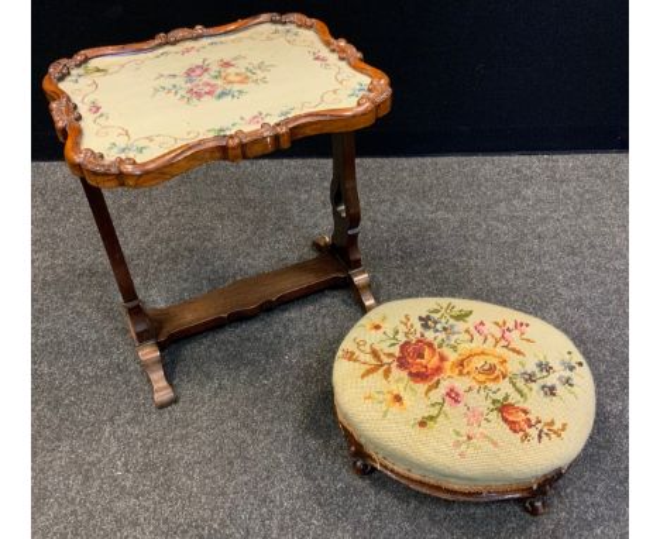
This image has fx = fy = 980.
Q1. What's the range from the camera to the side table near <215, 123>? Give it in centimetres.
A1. It's 163.7 centimetres away.

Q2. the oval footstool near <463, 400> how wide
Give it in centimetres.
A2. Somewhere near 43.4 centimetres.

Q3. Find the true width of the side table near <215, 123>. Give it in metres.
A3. I'd say 0.611 metres.

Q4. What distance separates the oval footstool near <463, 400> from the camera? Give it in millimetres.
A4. I'd say 1600 millimetres.

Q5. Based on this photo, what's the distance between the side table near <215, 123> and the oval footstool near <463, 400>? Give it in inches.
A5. I'd say 24.3 inches.

